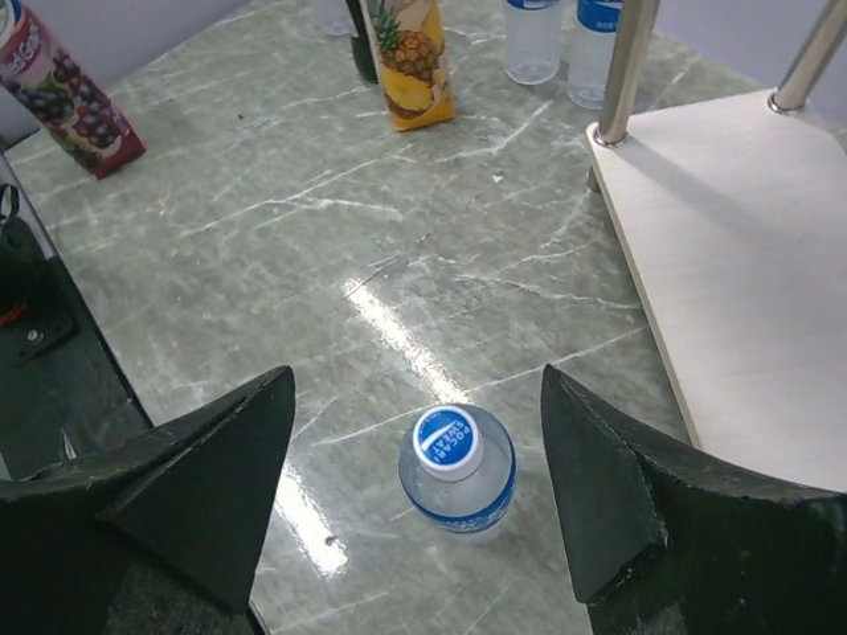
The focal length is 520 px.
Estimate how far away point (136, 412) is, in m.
0.48
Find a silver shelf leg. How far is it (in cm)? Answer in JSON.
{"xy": [616, 132], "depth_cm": 45.8}
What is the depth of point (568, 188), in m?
0.53
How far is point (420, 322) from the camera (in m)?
0.49
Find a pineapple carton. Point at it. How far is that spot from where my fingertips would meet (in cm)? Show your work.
Where the fingertips would meet: pixel (414, 379), depth ~ 14.9 cm
Pineapple carton: pixel (406, 33), depth ~ 48.9 cm
Ahead = object depth - fingertip depth = 48.9 - 14.9 = 34.0 cm
Right of the fingertips ~ -2.0 cm
Down from the fingertips ~ -28.4 cm
Total distance = sqrt(ahead**2 + right**2 + down**2) = sqrt(34.0**2 + (-2.0)**2 + (-28.4)**2) = 44.3 cm
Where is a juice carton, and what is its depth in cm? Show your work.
Pixel: (40, 73)
Edges: (31, 111), (80, 68)
Size in the image = sqrt((80 - 31)**2 + (111 - 68)**2) = 65 px
True size ~ 6.7 cm
Depth = focal length * true size / size in the image = 520 * 6.7 / 65 = 53.6 cm
